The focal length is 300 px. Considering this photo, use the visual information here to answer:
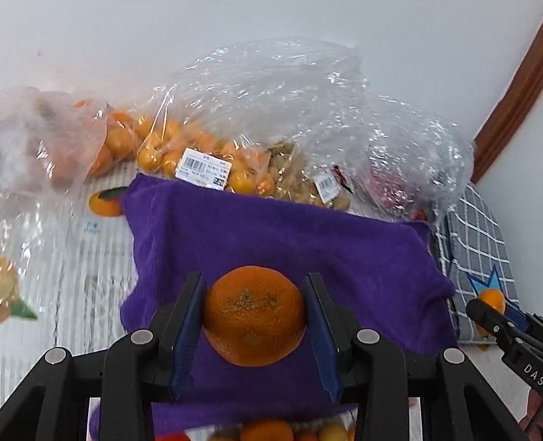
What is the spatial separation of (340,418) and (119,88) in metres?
0.449

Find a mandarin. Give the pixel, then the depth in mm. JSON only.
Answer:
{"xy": [254, 313], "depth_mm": 100}

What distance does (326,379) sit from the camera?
0.256 feet

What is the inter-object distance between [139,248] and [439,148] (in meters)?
0.385

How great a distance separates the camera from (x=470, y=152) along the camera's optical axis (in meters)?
0.425

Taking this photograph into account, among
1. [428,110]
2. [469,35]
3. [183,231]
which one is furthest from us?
[428,110]

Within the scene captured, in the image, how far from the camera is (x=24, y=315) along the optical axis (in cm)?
17.0

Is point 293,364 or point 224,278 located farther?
point 293,364

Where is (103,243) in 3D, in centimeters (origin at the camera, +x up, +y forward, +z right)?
(-2.4, 24.5, -15.6)

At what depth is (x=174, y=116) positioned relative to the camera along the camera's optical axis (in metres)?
0.312

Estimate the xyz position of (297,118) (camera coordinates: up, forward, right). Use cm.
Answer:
(13.3, 37.2, 3.5)

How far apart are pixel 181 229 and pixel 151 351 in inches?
8.11

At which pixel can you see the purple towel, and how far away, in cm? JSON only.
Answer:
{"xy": [283, 237], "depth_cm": 32.8}

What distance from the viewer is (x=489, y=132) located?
0.552 meters

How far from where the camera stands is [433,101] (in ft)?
1.576

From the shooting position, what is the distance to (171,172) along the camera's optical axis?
31.8cm

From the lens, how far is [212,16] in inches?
11.42

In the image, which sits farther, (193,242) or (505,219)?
(505,219)

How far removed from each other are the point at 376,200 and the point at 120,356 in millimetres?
396
